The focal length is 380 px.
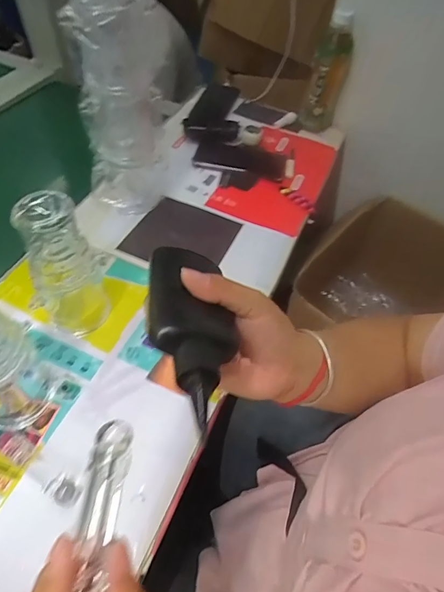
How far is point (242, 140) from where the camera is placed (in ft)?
2.43

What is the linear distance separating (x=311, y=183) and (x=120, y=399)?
0.65 metres

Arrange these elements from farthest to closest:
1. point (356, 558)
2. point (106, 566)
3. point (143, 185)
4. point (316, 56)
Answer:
point (316, 56)
point (143, 185)
point (356, 558)
point (106, 566)

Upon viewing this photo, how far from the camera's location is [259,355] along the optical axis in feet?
0.88

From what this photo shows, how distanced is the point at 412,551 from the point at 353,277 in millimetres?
882

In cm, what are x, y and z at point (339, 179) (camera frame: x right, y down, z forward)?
(25.8, -25.5, 83.9)

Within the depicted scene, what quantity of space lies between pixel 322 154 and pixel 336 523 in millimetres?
693

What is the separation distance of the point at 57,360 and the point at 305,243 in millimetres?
761

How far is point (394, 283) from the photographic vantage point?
41.65 inches

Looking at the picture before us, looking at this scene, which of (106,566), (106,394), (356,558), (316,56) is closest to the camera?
(106,566)

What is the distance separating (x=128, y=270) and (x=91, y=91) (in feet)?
0.74

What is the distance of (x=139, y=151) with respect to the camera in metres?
0.52

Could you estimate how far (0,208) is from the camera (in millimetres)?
766

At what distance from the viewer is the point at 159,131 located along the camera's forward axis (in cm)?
56.1

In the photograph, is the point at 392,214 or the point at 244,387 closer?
the point at 244,387

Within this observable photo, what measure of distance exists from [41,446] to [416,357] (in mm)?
394

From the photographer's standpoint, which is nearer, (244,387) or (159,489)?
(244,387)

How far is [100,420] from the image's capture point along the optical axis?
16.27 inches

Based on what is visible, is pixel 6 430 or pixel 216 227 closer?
pixel 6 430

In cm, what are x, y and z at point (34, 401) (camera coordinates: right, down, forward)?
(-20.8, 11.6, 42.9)

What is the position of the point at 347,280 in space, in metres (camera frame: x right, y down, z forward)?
(0.341, -0.042, 1.042)

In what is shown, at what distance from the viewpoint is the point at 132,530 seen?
0.36 m

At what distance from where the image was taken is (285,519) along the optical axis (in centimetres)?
41.1
